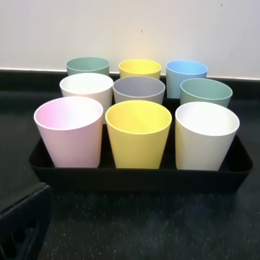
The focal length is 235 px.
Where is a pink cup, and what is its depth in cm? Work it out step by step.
Position in the image: (68, 131)
Opposite edges: (38, 131), (101, 132)
Size in pixels = sqrt((101 - 38)^2 + (132 - 131)^2) = 63 px
True size ≈ 6.8 cm
Distance from the camera = focal length * true size / size in pixels = 235 * 6.8 / 63 = 25.4 cm
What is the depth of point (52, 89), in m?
0.489
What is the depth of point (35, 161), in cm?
27.2
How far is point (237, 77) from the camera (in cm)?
48.4
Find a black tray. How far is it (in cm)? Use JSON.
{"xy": [143, 177], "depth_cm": 26.3}
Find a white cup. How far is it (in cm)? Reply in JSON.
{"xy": [206, 135], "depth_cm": 23.6}
